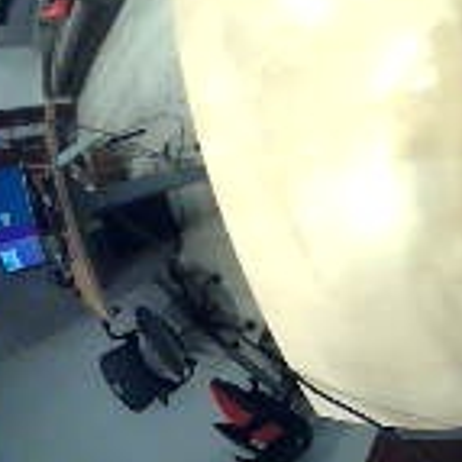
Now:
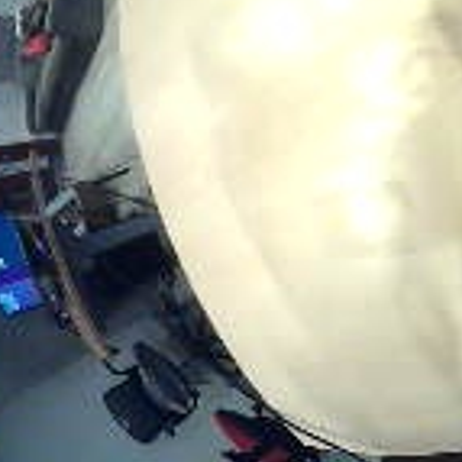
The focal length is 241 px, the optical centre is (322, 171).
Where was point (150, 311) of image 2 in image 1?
[152, 277]
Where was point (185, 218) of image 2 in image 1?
[229, 129]
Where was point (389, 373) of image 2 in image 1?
[443, 309]
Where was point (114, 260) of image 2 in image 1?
[124, 218]
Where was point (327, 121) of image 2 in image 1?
[410, 16]
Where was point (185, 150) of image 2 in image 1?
[242, 54]
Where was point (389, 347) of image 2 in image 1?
[450, 272]
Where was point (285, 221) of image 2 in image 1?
[354, 118]
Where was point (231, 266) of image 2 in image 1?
[277, 180]
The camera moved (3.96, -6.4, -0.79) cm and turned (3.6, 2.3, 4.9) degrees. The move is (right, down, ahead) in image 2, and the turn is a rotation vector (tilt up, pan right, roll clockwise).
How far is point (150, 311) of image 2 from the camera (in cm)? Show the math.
Same point in image 1: (152, 277)
Lens distortion: too large to triangulate
Estimated depth ≈ 156.2 cm
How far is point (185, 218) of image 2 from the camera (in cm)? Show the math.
Same point in image 1: (229, 129)
Lens distortion: too large to triangulate
Estimated depth ≈ 21.8 cm
